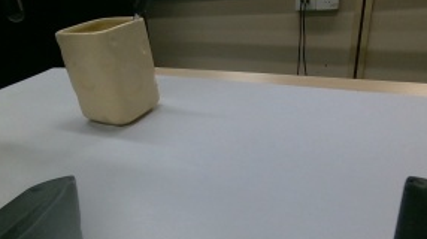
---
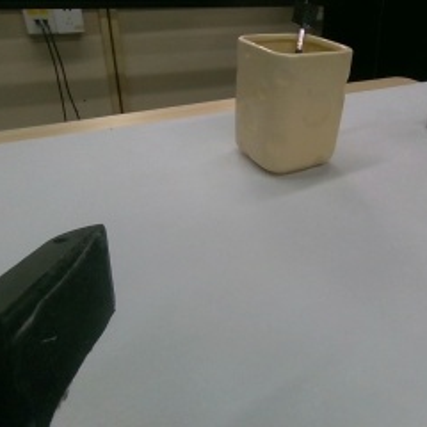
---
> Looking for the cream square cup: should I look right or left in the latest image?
right
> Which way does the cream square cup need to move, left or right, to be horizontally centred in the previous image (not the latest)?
right
